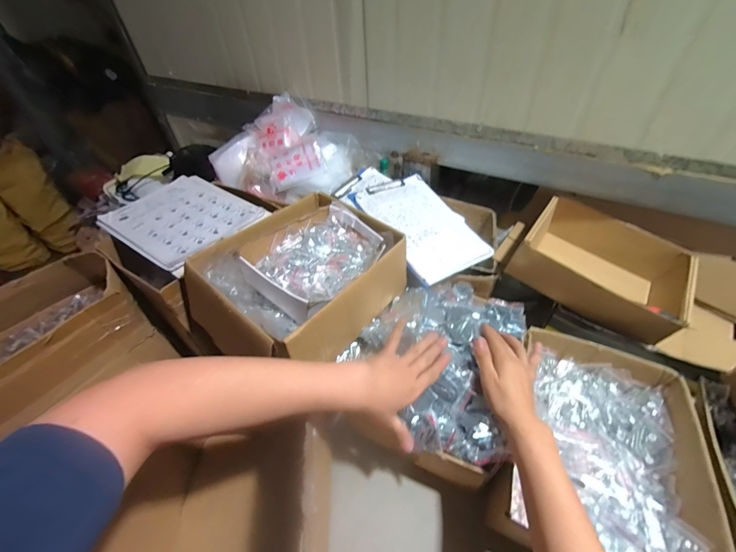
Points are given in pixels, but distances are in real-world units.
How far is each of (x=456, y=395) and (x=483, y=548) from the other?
0.797ft

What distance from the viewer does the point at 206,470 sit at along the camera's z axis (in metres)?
0.563

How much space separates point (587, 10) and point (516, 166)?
0.275m

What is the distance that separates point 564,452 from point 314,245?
21.43 inches

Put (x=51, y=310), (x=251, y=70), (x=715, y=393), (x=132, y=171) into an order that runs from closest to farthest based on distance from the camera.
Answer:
(x=715, y=393) < (x=51, y=310) < (x=251, y=70) < (x=132, y=171)

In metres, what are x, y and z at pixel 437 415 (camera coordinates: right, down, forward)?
(0.104, 0.209, 0.476)

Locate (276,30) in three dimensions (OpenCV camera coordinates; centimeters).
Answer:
(-23.4, -62.9, 81.4)

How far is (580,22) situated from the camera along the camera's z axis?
1.737 ft

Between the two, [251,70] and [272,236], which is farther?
[251,70]

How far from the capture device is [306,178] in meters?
0.800

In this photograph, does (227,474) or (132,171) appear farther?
(132,171)

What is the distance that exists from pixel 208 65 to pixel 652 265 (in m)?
1.305

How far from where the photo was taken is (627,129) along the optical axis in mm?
580

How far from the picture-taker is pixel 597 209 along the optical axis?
0.750 meters

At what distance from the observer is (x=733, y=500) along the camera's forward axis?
41.2cm

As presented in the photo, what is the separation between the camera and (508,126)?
0.671 metres

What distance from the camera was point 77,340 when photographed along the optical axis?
52.2 centimetres

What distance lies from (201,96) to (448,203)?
88.5 centimetres

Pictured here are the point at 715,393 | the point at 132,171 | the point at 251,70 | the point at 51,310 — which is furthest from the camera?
the point at 132,171

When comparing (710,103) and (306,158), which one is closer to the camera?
(710,103)

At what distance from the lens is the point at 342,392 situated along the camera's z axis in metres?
0.370

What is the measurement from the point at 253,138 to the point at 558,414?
0.960 metres

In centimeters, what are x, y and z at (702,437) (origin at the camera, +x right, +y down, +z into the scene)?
(48.4, 23.4, 46.0)
